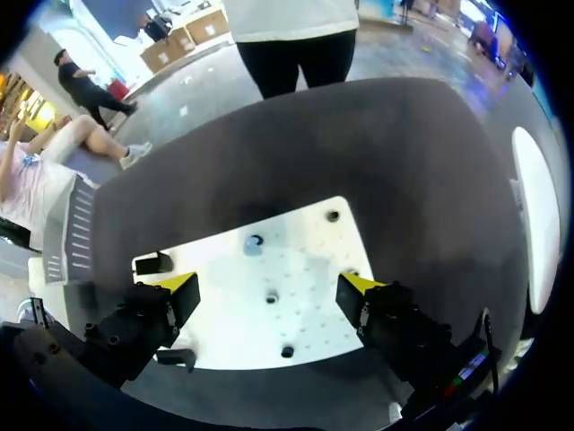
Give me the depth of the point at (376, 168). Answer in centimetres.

19.4

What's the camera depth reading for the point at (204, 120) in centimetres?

129.4

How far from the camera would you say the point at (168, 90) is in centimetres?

164.5

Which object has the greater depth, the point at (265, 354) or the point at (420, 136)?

point at (420, 136)

